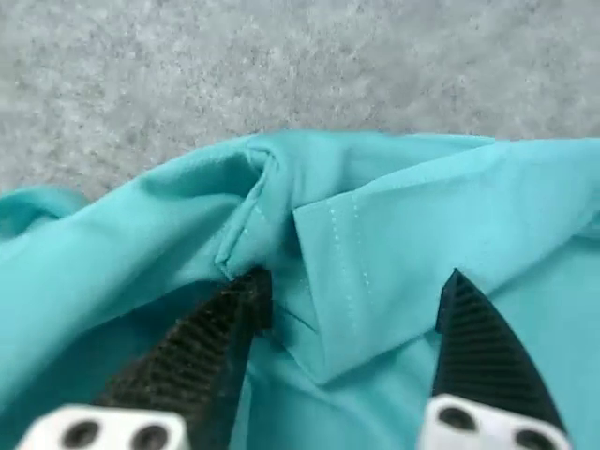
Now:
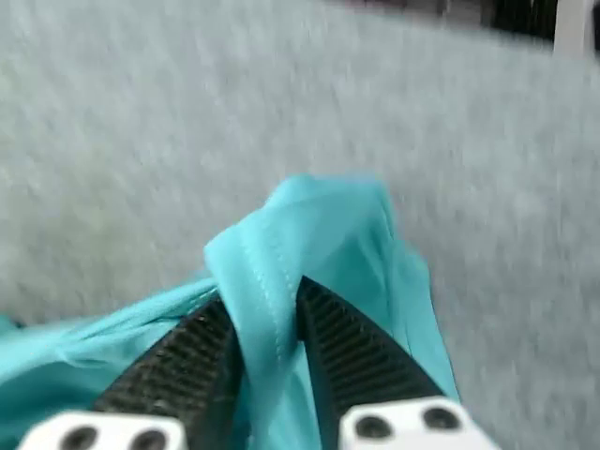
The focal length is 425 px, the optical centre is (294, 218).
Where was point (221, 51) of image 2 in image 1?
out of view
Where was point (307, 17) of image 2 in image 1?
out of view
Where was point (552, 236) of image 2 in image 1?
out of view
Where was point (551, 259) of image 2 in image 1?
out of view
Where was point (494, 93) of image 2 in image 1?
out of view
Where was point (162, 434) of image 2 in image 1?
on the gripper
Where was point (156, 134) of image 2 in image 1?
out of view
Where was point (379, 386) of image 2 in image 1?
on the gripper
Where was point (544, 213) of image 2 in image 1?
out of view
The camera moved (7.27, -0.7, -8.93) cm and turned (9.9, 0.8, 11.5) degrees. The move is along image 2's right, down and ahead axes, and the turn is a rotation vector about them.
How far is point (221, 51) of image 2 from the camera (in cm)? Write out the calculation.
Match in image 1: out of view, so can't triangulate
Depth by eye ≈ 27.0 cm
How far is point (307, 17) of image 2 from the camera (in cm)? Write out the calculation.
Match in image 1: out of view, so can't triangulate
Depth by eye ≈ 27.1 cm
